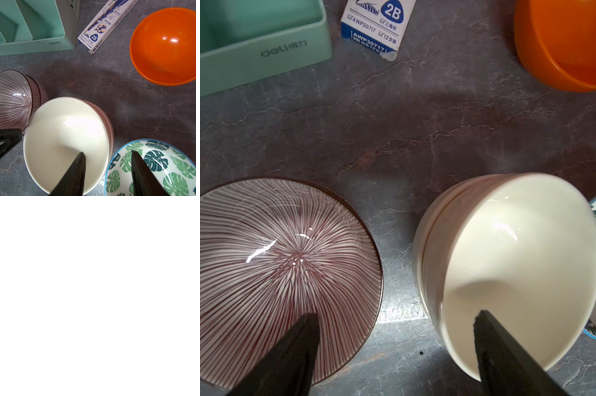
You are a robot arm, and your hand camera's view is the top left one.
Operator: How much further along its pointing direction must the tool tip go to reach the level of the leaf bowl at column 172, row 169, in mm? Roughly is fine. Spell it out.
Robot: Forty millimetres.
Operator: Move the jaws to point at the leaf bowl at column 172, row 169: how far each way, in mm? Roughly is fine. Spell it out.
Robot: Ninety-nine millimetres to the right, then seventy-nine millimetres down.
